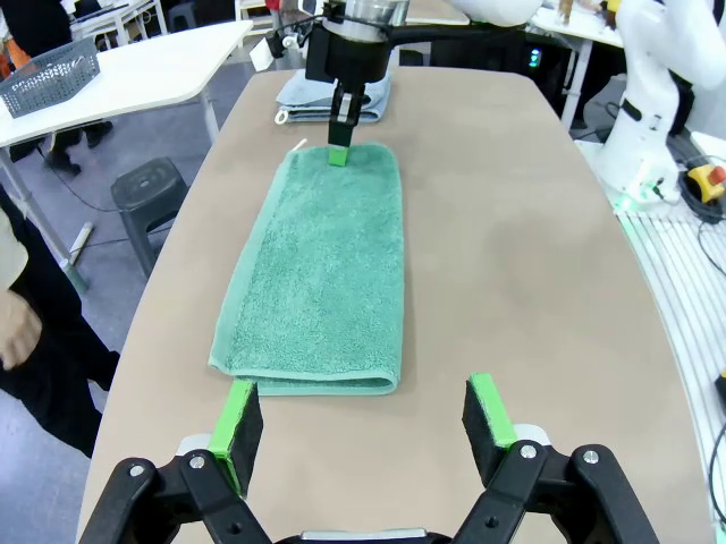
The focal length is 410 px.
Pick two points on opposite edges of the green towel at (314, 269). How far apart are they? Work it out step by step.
Physical size ≈ 18.2 cm
Endpoints: (235, 269), (403, 269)
Size in pixels = 403 − 235 = 168 px
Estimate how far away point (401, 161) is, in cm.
56.4
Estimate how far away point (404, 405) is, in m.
0.346
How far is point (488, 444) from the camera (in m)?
0.108
